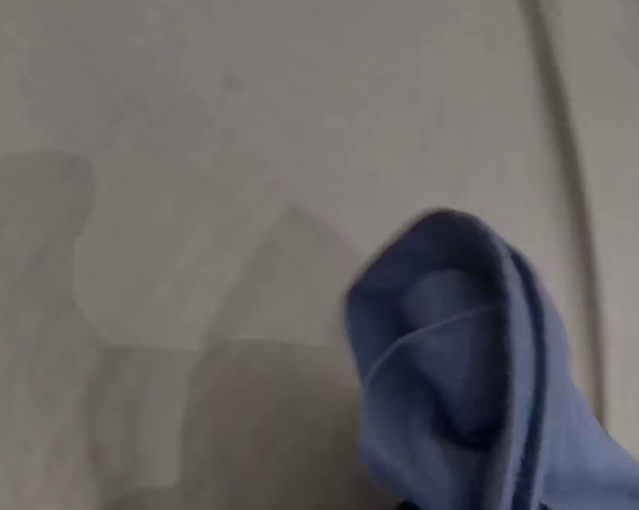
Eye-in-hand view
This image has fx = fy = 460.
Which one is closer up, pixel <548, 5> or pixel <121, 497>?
Pixel <121, 497>.
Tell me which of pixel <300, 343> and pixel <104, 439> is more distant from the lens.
Pixel <300, 343>.
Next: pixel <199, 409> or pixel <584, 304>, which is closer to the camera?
Pixel <199, 409>.
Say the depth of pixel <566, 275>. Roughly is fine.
246 millimeters.
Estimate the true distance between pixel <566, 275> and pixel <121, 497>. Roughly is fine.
250 millimeters.
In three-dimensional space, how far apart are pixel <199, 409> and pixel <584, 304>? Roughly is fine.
230 millimeters.
